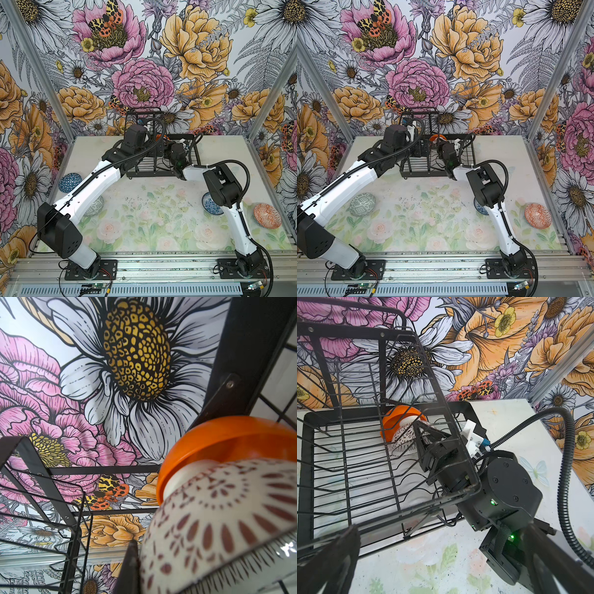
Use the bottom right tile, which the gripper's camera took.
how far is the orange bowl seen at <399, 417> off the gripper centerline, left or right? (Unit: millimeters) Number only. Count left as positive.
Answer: 88
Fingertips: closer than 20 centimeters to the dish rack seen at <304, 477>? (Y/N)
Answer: N.
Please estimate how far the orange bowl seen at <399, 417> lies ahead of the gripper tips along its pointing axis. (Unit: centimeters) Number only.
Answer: 28.4
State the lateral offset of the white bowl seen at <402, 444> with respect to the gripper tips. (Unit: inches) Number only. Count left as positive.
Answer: 3.5
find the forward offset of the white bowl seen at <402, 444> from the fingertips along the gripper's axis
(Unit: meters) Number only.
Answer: 0.281
